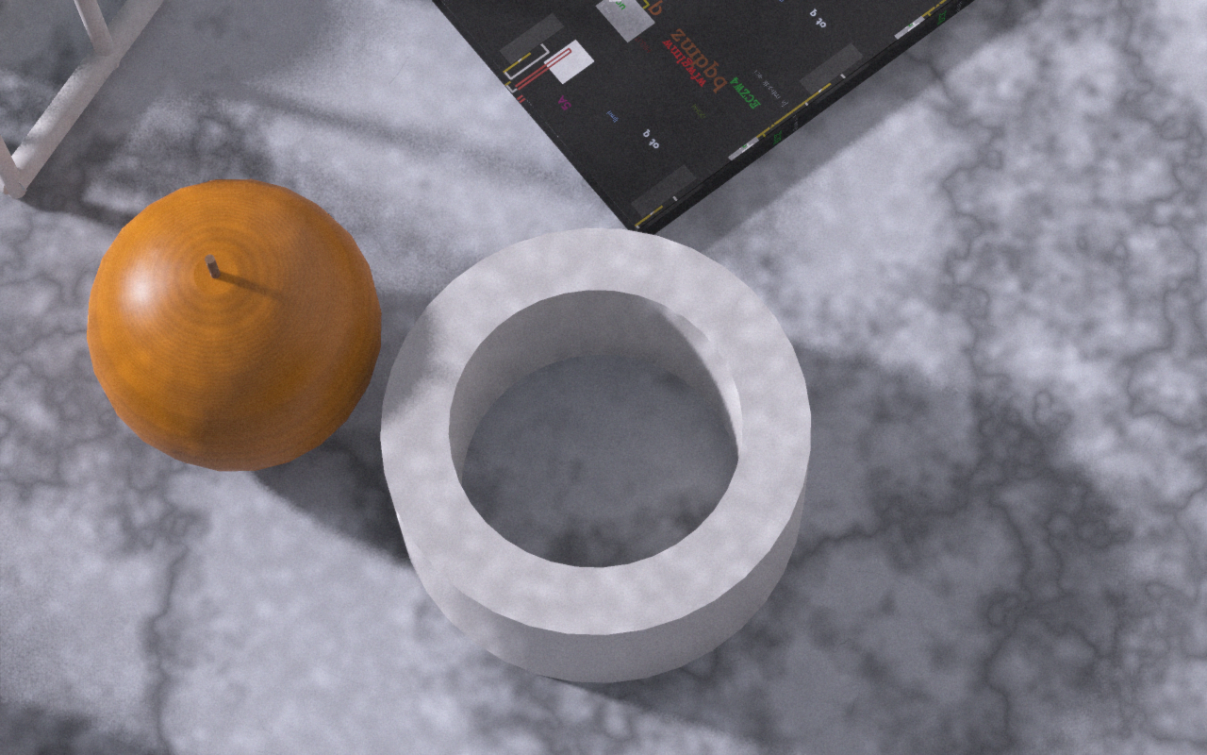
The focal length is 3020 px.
Input: Depth reading at the spot at 769,84, in centimetres? Use a full sentence.
Output: Seen from the camera, the spot at 769,84 lies at a depth of 85.5 centimetres.
Input: Depth reading at the spot at 793,436, in centimetres? Use a full sentence.
Output: Seen from the camera, the spot at 793,436 lies at a depth of 77.7 centimetres.
Input: Depth reading at the spot at 471,588, in centimetres? Use a full sentence.
Output: Seen from the camera, the spot at 471,588 lies at a depth of 76.5 centimetres.
Input: Depth reading at the spot at 601,626, in centimetres? Use a full sentence.
Output: Seen from the camera, the spot at 601,626 lies at a depth of 76.1 centimetres.
Input: Depth reading at the spot at 646,21, in centimetres? Use a full sentence.
Output: Seen from the camera, the spot at 646,21 lies at a depth of 86.3 centimetres.
Input: Depth reading at the spot at 493,276, in centimetres? Use a full sentence.
Output: Seen from the camera, the spot at 493,276 lies at a depth of 79.5 centimetres.
Input: What's the z-distance of the spot at 640,358 from the camera, in centimetres? Use a full sentence.
Output: The image puts the spot at 640,358 at a depth of 83.6 centimetres.
Input: I'd like to know the distance between the spot at 471,588 and the spot at 793,436. I need it in centimetres. Use a full sentence.
Output: The spot at 471,588 and the spot at 793,436 sit about 9.2 centimetres from each other.
